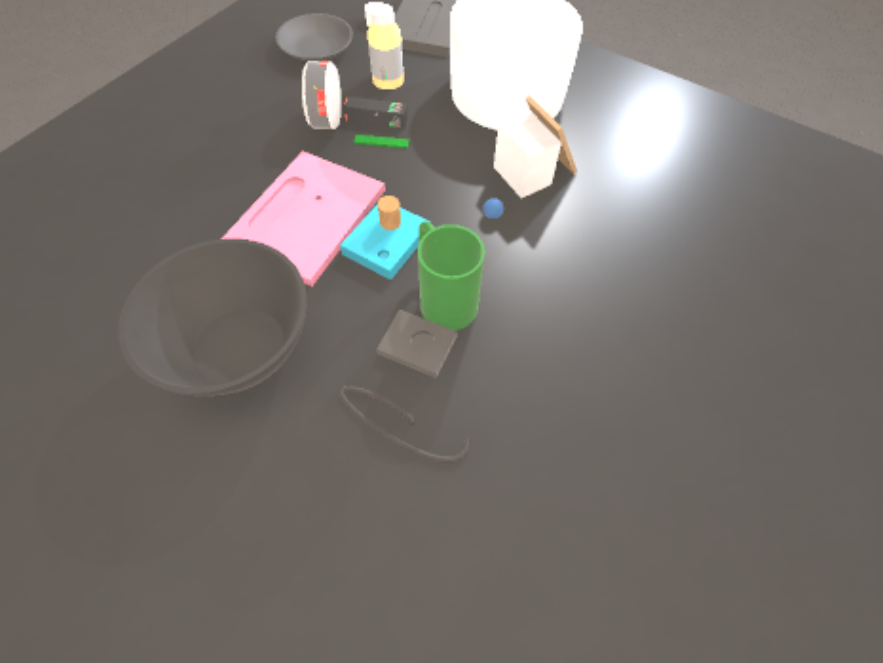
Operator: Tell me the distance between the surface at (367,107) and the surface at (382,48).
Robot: 85 millimetres
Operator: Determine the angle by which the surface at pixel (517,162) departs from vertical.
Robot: 0 deg
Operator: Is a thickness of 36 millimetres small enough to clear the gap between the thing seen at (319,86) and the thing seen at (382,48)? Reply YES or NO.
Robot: YES
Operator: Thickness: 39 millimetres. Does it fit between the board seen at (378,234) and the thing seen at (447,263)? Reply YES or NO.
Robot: NO
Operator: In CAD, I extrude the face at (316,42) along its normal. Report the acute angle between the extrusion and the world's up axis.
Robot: 2 deg
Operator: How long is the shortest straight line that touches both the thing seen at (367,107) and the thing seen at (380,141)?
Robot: 25 millimetres
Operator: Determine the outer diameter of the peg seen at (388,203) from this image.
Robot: 25 millimetres
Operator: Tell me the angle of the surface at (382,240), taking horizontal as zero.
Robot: 1 deg
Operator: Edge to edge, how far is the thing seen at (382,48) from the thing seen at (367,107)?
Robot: 55 millimetres
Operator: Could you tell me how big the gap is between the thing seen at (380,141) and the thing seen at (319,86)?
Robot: 27 millimetres
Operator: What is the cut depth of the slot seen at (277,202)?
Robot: 6 millimetres
